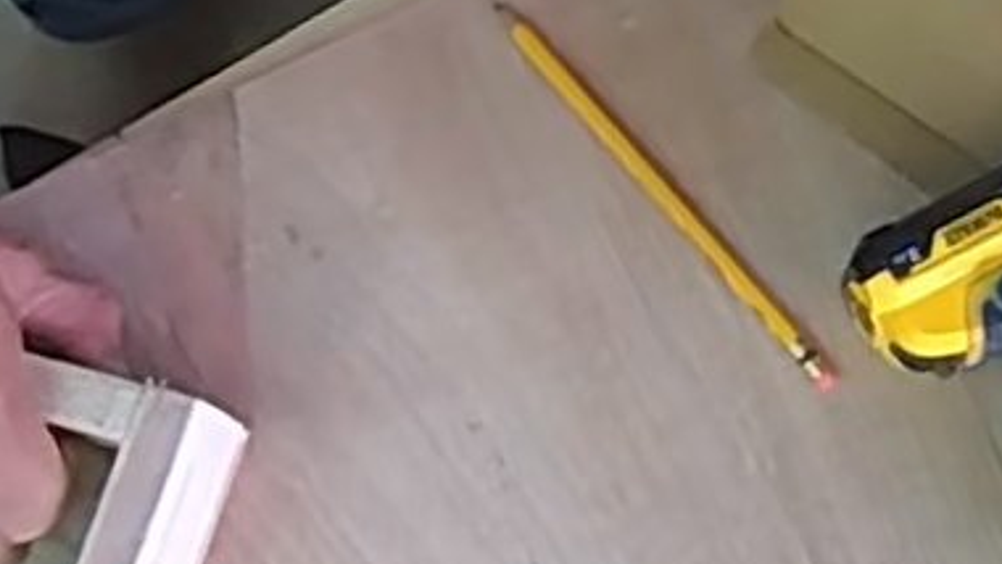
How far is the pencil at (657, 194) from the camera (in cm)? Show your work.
Opposite edges: (499, 7), (834, 383)
Actual size across the view ≈ 17.6 cm
Apparent size = √((834 - 499)² + (383 - 7)²) = 504 px
Focal length ≈ 1610 px
Depth = focal length × actual size / apparent size = 1610 × 17.6 / 504 = 56.2 cm
